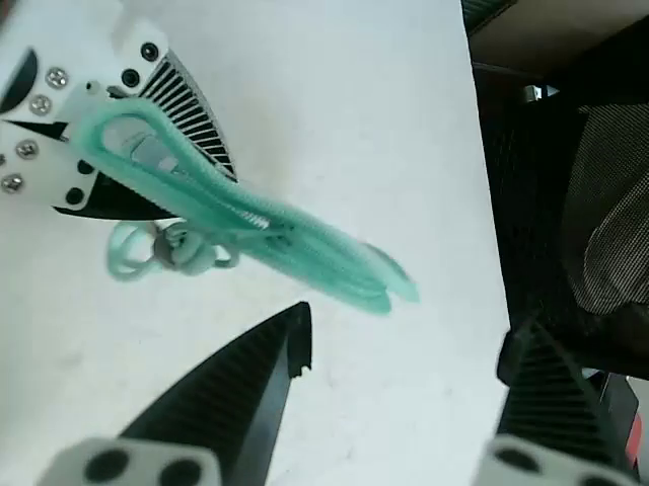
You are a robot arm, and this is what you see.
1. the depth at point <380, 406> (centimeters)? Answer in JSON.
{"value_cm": 44.9}
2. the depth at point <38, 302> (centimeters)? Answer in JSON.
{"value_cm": 28.3}
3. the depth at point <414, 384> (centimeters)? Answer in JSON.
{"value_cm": 48.0}
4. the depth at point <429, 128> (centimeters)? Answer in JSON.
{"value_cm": 53.5}
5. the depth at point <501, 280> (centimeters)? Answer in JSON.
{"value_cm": 58.8}
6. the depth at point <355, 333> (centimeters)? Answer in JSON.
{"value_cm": 43.8}
